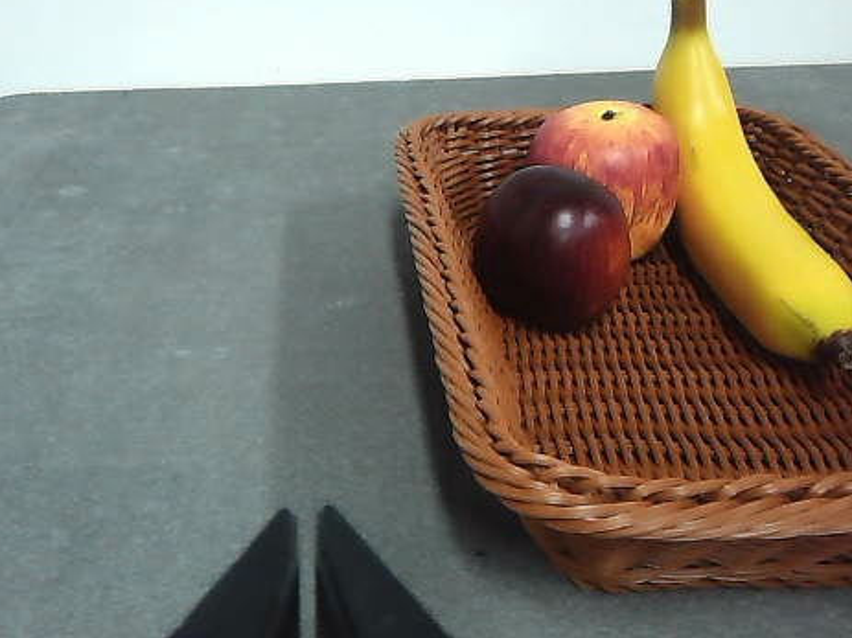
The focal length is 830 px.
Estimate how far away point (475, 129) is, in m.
0.435
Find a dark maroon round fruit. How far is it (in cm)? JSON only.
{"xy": [552, 245], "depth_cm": 32.5}
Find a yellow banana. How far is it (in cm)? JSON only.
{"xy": [736, 203], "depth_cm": 35.2}
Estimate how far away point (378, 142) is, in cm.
58.8
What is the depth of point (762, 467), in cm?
28.2
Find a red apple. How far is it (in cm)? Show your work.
Pixel: (608, 166)
Endpoints: (567, 108), (672, 211)
Size in the image = sqrt((672 - 567)**2 + (211 - 108)**2) = 147 px
Physical size ~ 6.6 cm
Depth = focal length * physical size / size in the image = 830 * 6.6 / 147 = 37.3 cm
